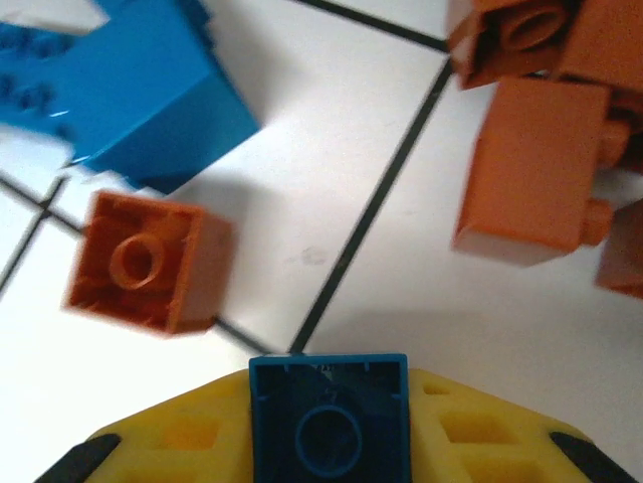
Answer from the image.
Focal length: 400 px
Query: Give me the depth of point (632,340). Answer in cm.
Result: Roughly 9.2 centimeters
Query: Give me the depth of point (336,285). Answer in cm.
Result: Roughly 10.9 centimeters
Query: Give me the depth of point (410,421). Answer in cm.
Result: Roughly 7.4 centimeters
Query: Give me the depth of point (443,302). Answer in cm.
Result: Roughly 10.2 centimeters
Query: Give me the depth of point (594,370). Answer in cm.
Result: Roughly 9.3 centimeters
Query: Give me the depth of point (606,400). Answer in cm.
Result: Roughly 9.1 centimeters
